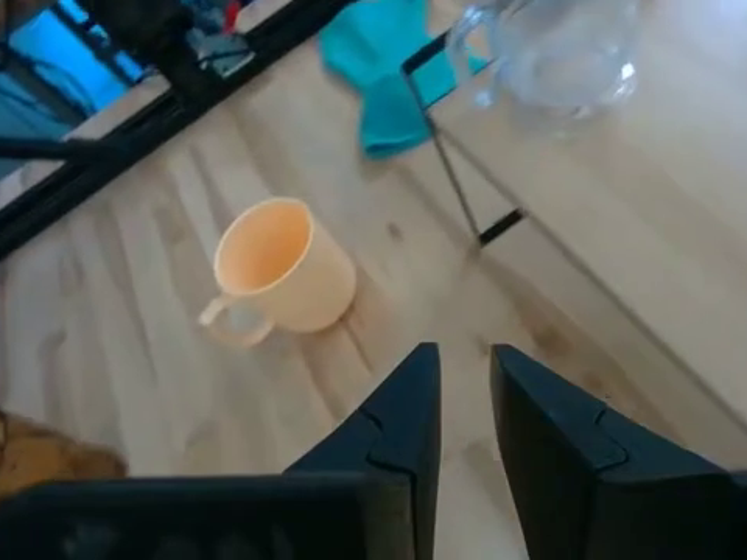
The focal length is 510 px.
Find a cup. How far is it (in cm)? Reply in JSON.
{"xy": [291, 296], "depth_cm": 37.4}
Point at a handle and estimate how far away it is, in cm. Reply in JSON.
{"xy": [238, 339], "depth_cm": 45.2}
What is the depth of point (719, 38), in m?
0.26
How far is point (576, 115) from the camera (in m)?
0.27
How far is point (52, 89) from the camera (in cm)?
146.2
